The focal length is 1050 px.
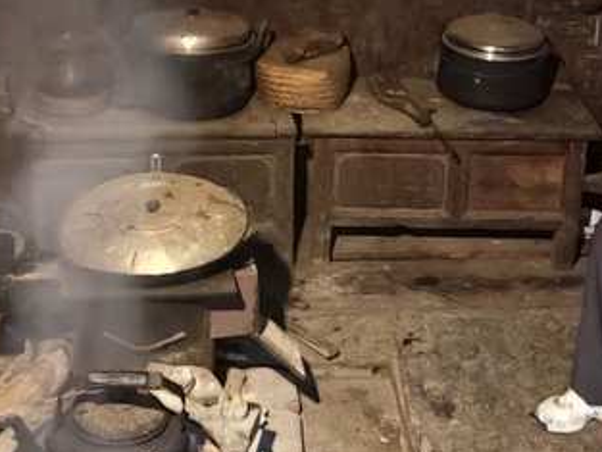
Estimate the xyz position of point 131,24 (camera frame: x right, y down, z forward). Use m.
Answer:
(-0.86, -1.03, 5.30)

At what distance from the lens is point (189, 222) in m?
3.81

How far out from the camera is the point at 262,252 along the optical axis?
5332 millimetres

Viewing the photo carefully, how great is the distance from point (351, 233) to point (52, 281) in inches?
90.6

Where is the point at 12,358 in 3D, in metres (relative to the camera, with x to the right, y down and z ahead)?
(-1.22, 0.55, 4.54)

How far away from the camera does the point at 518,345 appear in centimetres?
461

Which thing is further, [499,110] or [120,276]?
[499,110]

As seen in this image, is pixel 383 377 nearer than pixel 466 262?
Yes

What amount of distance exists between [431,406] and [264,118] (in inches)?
66.8

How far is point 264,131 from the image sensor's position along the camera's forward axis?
5065 mm

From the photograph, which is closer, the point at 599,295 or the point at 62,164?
the point at 599,295

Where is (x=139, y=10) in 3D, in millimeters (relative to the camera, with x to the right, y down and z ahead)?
(-881, -1175, 5674)

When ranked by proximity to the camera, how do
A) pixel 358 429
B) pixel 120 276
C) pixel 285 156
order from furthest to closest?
pixel 285 156 > pixel 358 429 > pixel 120 276

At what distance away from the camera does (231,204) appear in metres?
3.98

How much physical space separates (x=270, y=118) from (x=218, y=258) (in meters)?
1.57

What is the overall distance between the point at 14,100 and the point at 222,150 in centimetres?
108

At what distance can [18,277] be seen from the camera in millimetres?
3872

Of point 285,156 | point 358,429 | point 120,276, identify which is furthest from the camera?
point 285,156

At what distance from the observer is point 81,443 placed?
3043mm

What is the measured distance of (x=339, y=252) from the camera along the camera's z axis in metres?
5.65

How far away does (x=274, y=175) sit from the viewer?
17.0 feet

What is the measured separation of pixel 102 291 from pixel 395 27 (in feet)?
9.09

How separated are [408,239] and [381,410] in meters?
1.65
